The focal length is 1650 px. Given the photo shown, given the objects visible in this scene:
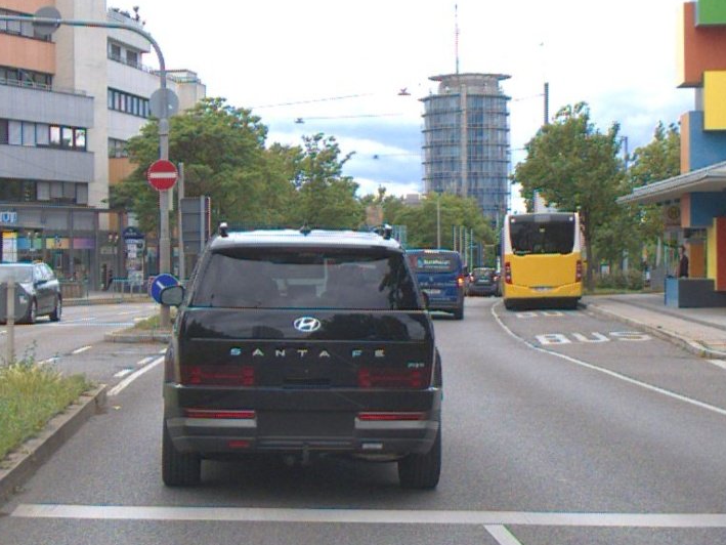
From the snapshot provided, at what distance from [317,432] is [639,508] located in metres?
2.18

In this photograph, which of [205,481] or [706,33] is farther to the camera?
[706,33]

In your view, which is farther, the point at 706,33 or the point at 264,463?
the point at 706,33

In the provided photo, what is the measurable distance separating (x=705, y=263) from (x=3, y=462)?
45215mm

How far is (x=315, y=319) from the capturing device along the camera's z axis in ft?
32.4

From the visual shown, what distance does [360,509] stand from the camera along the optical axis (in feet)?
33.9

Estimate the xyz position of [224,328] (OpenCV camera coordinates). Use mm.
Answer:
(-833, 319, 9907)

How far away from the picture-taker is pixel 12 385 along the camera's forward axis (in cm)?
1521

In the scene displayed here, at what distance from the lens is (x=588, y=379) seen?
22580mm

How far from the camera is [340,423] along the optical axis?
10.1m

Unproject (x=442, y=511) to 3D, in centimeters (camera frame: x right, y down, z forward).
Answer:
(50, 142, 1038)

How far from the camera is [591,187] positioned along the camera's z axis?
7195cm

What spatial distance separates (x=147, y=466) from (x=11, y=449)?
1.32 m

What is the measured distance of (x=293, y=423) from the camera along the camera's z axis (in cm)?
1004

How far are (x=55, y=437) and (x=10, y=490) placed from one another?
8.79 feet

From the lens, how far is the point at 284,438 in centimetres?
995

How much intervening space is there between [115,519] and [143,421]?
20.1 feet

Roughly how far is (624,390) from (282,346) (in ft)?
37.1

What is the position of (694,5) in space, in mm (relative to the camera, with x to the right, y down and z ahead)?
(9610, -7384, 48418)

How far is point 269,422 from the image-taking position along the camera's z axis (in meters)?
9.92
